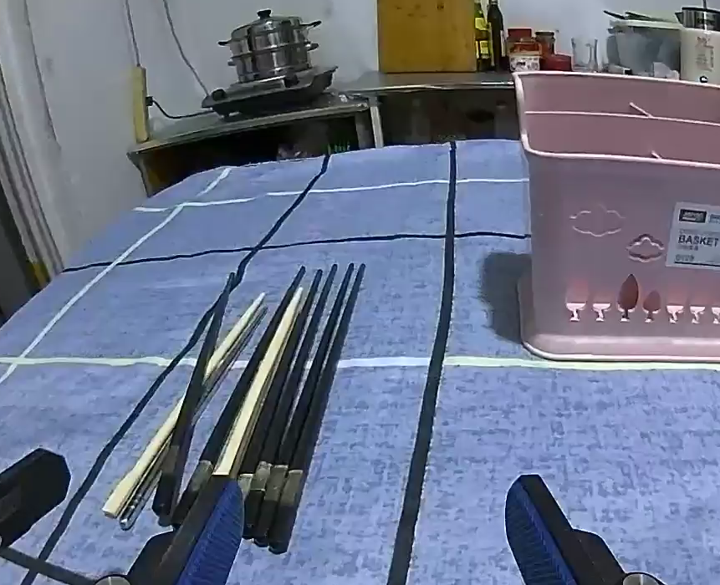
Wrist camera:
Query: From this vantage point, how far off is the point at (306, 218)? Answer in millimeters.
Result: 488
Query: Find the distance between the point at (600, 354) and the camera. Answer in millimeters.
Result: 249
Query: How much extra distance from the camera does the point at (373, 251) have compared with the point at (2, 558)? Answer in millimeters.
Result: 217
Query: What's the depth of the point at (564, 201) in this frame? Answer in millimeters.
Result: 221
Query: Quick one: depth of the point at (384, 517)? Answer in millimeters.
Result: 187
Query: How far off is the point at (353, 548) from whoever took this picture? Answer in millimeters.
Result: 176
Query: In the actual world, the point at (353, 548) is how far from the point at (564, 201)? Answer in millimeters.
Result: 174
